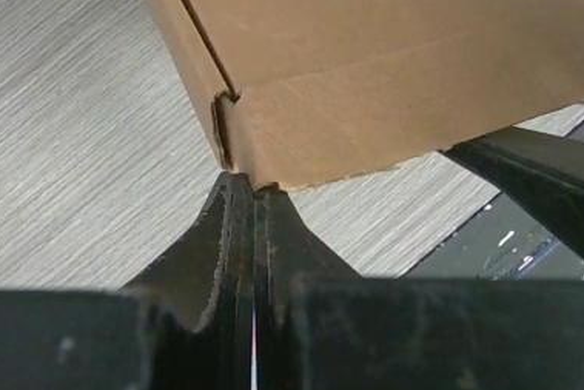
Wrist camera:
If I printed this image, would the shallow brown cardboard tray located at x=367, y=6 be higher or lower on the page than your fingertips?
The shallow brown cardboard tray located at x=367, y=6 is higher in the image.
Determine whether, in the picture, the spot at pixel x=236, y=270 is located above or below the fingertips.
In the picture, the spot at pixel x=236, y=270 is below the fingertips.
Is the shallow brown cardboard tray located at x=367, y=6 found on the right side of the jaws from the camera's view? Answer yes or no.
yes
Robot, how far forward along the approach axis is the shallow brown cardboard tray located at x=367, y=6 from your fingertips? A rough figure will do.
Looks like 5 cm.
